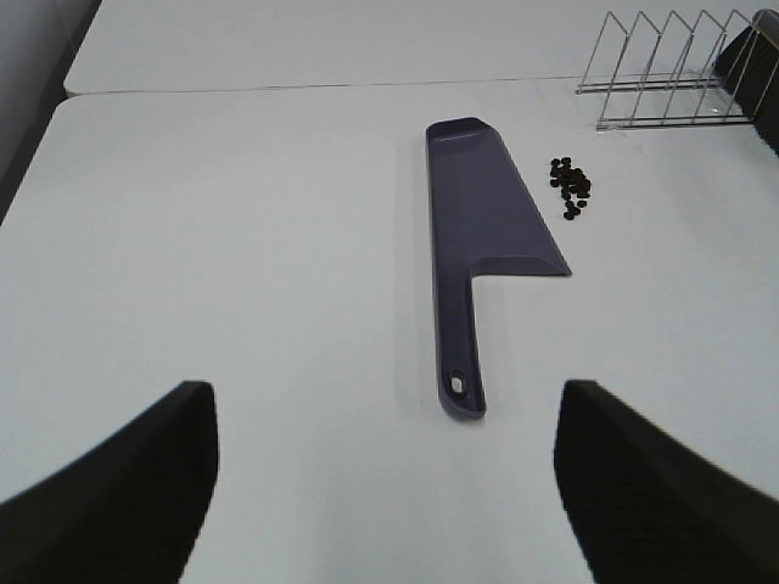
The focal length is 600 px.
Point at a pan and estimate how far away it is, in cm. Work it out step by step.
Location: (487, 232)
Endpoints: (433, 271), (566, 265)
Size in pixels = sqrt((566 - 433)^2 + (271 - 265)^2) = 133 px
Real size ≈ 10.6 cm
Distance from the camera = focal length * real size / size in pixels = 600 * 10.6 / 133 = 47.8 cm
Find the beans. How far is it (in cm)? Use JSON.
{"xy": [571, 187], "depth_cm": 53.7}
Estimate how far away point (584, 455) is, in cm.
10.7
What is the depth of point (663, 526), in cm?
8.1
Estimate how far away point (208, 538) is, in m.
0.34
